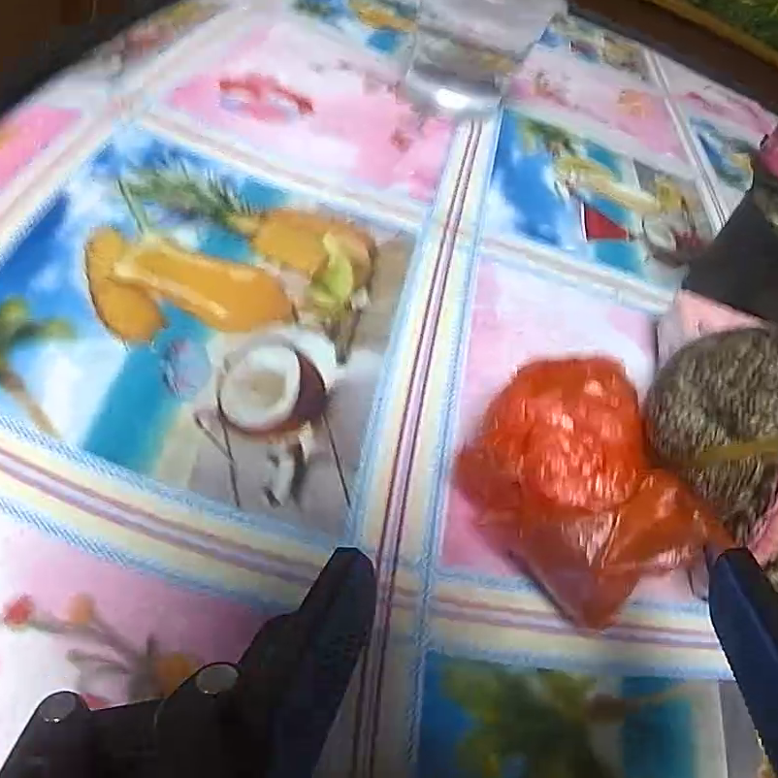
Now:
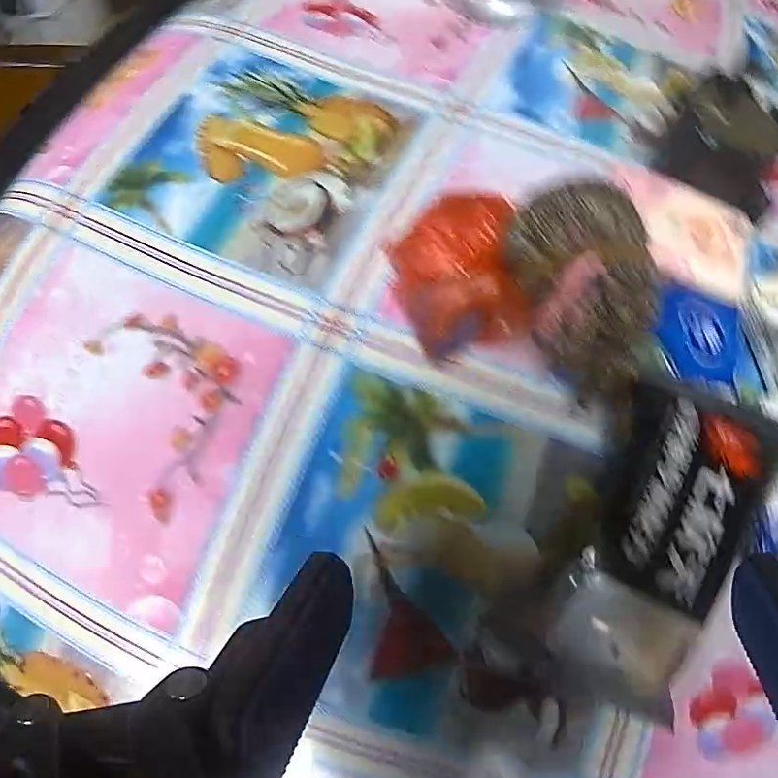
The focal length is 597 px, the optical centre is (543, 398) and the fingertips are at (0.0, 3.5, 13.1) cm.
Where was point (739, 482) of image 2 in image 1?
out of view
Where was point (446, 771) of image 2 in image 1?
out of view
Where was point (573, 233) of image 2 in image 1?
out of view
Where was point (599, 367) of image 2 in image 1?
out of view
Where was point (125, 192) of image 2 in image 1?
out of view
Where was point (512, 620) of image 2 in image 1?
out of view
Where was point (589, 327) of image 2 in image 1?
out of view
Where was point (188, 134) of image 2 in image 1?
[68, 256]
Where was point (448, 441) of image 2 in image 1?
[615, 734]
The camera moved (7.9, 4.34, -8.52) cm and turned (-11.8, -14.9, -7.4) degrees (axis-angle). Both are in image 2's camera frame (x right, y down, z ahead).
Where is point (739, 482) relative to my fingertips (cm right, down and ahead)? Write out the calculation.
In image 1: out of view, so can't triangulate
Depth ≈ 19.7 cm
Right of the camera ≈ 6.8 cm
Down from the camera ≈ 2.9 cm
From the fingertips = (right, down, depth) − fingertips = (6.8, 2.9, 19.7) − (0.0, 3.5, 13.1) = (6.8, -0.6, 6.6) cm
If I closed now, would that point be between the fingertips? no
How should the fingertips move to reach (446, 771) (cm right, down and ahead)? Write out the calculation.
In image 1: out of view, so can't triangulate
Depth ≈ 17.6 cm
Right of the camera ≈ -3.4 cm
Down from the camera ≈ 12.9 cm
From the fingertips = (right, down, depth) − fingertips = (-3.4, 12.9, 17.6) − (0.0, 3.5, 13.1) = (-3.4, 9.4, 4.5) cm
If I closed now, would that point be between the fingertips? no
